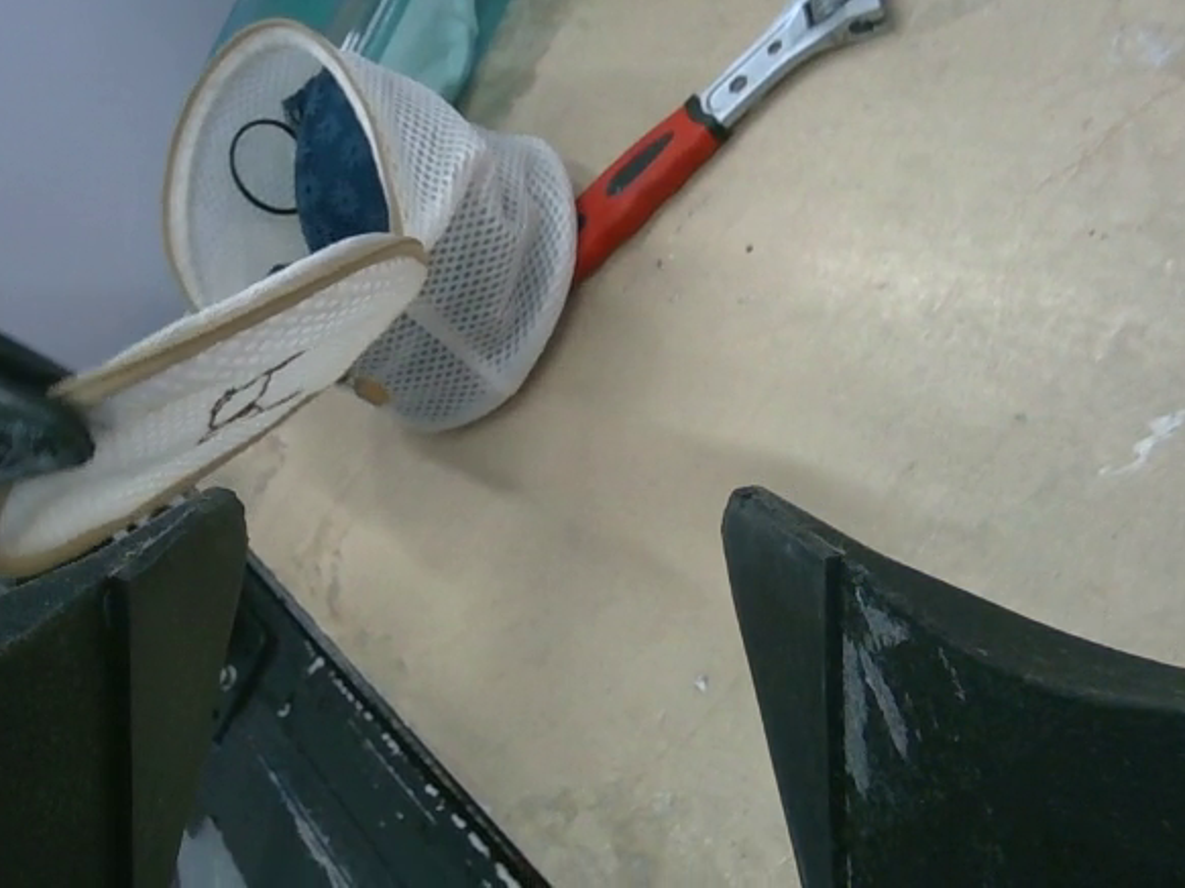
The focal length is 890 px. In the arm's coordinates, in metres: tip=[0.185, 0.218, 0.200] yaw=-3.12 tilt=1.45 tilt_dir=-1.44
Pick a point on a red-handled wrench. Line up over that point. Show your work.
Red-handled wrench: at (652, 165)
Where the gripper would land: (913, 685)
Offset right in the image: about -0.056 m
Offset up in the image: about 0.237 m
Image right, in the arm's axes = (cos(yaw), sin(yaw)) = (cos(-3.12), sin(-3.12)) = (-1.000, -0.022)
Image up, in the arm's axes = (-sin(yaw), cos(yaw)) = (0.022, -1.000)
Move = offset right * image right + offset up * image up = -0.056 * (-1.000, -0.022) + 0.237 * (0.022, -1.000) = (0.061, -0.236) m
Goal = tip + move = (0.185, 0.218) + (0.061, -0.236) = (0.246, -0.018) m
Length of the move = sqrt(0.061^2 + (-0.236)^2) = 0.244 m
Lined up to begin with (within 0.02 m)? 0.244 >= 0.02, so no
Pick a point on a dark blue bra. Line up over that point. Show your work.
Dark blue bra: at (330, 165)
Where the gripper would land: (913, 685)
Offset right in the image: about -0.159 m
Offset up in the image: about 0.231 m
Image right, in the arm's axes = (cos(yaw), sin(yaw)) = (cos(-3.12), sin(-3.12)) = (-1.000, -0.022)
Image up, in the arm's axes = (-sin(yaw), cos(yaw)) = (0.022, -1.000)
Move = offset right * image right + offset up * image up = -0.159 * (-1.000, -0.022) + 0.231 * (0.022, -1.000) = (0.164, -0.228) m
Goal = tip + move = (0.185, 0.218) + (0.164, -0.228) = (0.349, -0.010) m
Length of the move = sqrt(0.164^2 + (-0.228)^2) = 0.281 m
Lined up to begin with (within 0.02 m)? 0.281 >= 0.02, so no
